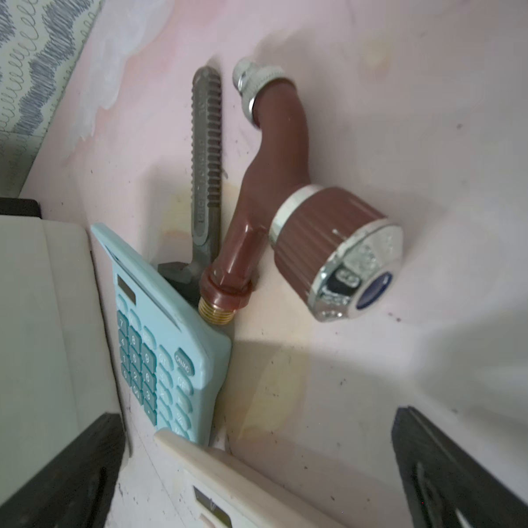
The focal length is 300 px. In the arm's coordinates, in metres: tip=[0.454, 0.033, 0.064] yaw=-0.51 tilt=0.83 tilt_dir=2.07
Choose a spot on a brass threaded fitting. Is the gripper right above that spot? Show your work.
Brass threaded fitting: at (216, 316)
Spot straight below the gripper: (332, 376)
Error right in the picture ≈ -0.055 m
Error up in the picture ≈ 0.020 m
Picture right, in the arm's axes = (cos(yaw), sin(yaw)) = (cos(-0.51), sin(-0.51)) = (0.873, -0.488)
Picture up, in the arm's axes = (-sin(yaw), cos(yaw)) = (0.488, 0.873)
Move = error right × picture right + error up × picture up = -0.055 × (0.873, -0.488) + 0.020 × (0.488, 0.873) = (-0.038, 0.044) m
Target = tip + move = (0.454, 0.033) + (-0.038, 0.044) = (0.416, 0.077) m
Distance to move = √((-0.038)² + 0.044²) = 0.058 m
Lined up (within 0.02 m)? 0.058 ≥ 0.02, so no
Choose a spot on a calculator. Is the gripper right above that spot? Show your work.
Calculator: at (172, 350)
Spot straight below the gripper: (332, 376)
Error right in the picture ≈ -0.093 m
Error up in the picture ≈ -0.006 m, after correcting for the viewing angle (in raw pixels, the point is above the landing spot)
Picture right, in the arm's axes = (cos(yaw), sin(yaw)) = (cos(-0.51), sin(-0.51)) = (0.873, -0.488)
Picture up, in the arm's axes = (-sin(yaw), cos(yaw)) = (0.488, 0.873)
Move = error right × picture right + error up × picture up = -0.093 × (0.873, -0.488) + (-0.006) × (0.488, 0.873) = (-0.084, 0.040) m
Target = tip + move = (0.454, 0.033) + (-0.084, 0.040) = (0.370, 0.073) m
Distance to move = √((-0.084)² + 0.040²) = 0.093 m
Lined up (within 0.02 m)? 0.093 ≥ 0.02, so no
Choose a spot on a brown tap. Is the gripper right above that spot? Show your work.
Brown tap: at (336, 243)
Spot straight below the gripper: (332, 376)
Error right in the picture ≈ 0.022 m
Error up in the picture ≈ 0.056 m
Picture right, in the arm's axes = (cos(yaw), sin(yaw)) = (cos(-0.51), sin(-0.51)) = (0.873, -0.488)
Picture up, in the arm's axes = (-sin(yaw), cos(yaw)) = (0.488, 0.873)
Move = error right × picture right + error up × picture up = 0.022 × (0.873, -0.488) + 0.056 × (0.488, 0.873) = (0.047, 0.038) m
Target = tip + move = (0.454, 0.033) + (0.047, 0.038) = (0.501, 0.071) m
Distance to move = √(0.047² + 0.038²) = 0.060 m
Lined up (within 0.02 m)? 0.060 ≥ 0.02, so no
